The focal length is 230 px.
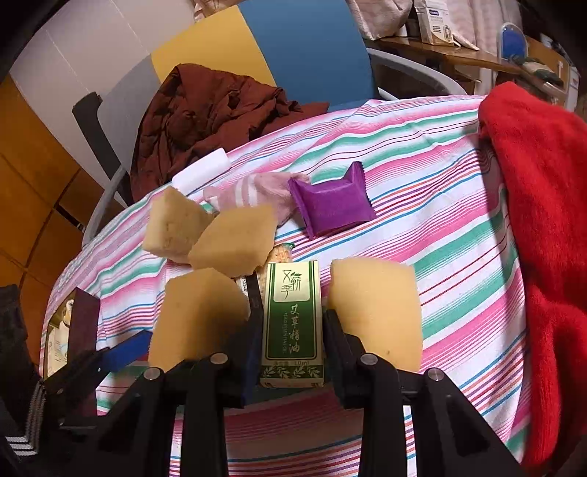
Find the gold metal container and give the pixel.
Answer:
[55, 338]

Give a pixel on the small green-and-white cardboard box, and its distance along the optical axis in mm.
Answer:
(292, 323), 114 mm

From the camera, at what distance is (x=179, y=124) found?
604mm

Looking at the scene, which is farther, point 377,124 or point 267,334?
point 377,124

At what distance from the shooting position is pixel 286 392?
14.1 centimetres

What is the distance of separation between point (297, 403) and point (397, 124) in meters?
0.34

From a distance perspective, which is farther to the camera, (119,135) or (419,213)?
(119,135)

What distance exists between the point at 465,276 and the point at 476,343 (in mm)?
54

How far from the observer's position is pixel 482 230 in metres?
0.15

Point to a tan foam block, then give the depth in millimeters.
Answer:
(378, 312), 114 millimeters

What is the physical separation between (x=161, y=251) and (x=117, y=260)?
228mm

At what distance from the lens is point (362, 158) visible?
0.23m

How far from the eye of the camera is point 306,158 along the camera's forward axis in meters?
0.25

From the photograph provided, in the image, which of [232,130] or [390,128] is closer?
[390,128]

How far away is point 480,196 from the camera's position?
0.16 m

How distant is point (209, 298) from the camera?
5.34 inches

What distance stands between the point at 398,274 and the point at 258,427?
14.7 cm

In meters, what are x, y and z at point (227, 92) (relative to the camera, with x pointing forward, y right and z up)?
(0.534, -0.199, 0.507)

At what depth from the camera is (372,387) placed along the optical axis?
0.07m

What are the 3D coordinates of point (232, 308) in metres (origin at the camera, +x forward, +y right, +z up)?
(0.143, -0.040, -0.033)
